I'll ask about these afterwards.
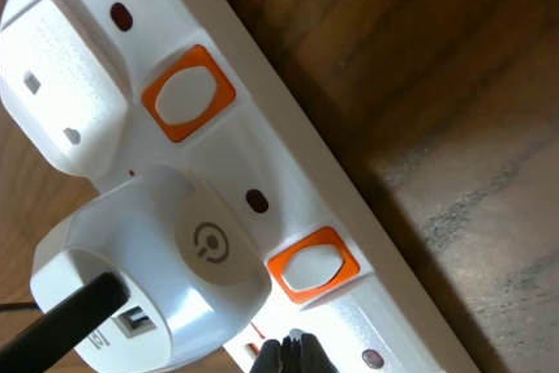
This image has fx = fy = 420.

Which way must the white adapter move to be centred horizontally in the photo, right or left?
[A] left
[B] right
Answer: B
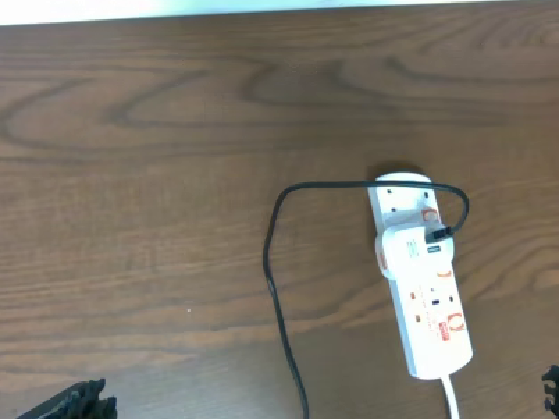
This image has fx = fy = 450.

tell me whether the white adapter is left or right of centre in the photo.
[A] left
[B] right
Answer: B
